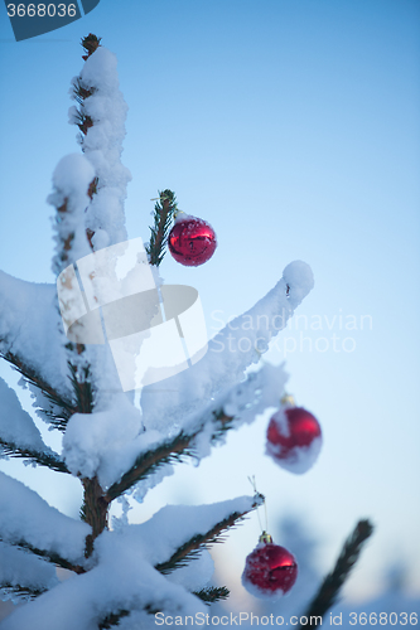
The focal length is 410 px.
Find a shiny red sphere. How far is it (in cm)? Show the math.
Position in the image: (269, 571)
Endpoints: (247, 590), (290, 553)
Size in pixels = √((290 − 247)² + (590 − 553)²) = 57 px
Physical size ≈ 7.0 cm
Depth = focal length × physical size ÷ size in pixels = 410 × 7.0 ÷ 57 = 50.4 cm
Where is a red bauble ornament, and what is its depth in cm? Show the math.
Position in the image: (294, 439)
Endpoints: (290, 407), (298, 474)
Size in pixels = √((298 − 290)² + (474 − 407)²) = 67 px
Physical size ≈ 6.5 cm
Depth = focal length × physical size ÷ size in pixels = 410 × 6.5 ÷ 67 = 39.8 cm
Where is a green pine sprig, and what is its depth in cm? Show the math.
Position in the image: (204, 539)
Endpoints: (159, 571), (261, 498)
Size in pixels = √((261 − 159)² + (571 − 498)²) = 125 px
Physical size ≈ 16.5 cm
Depth = focal length × physical size ÷ size in pixels = 410 × 16.5 ÷ 125 = 54.1 cm
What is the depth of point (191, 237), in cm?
64.5
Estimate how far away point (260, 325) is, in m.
0.59
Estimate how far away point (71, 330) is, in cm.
45.0
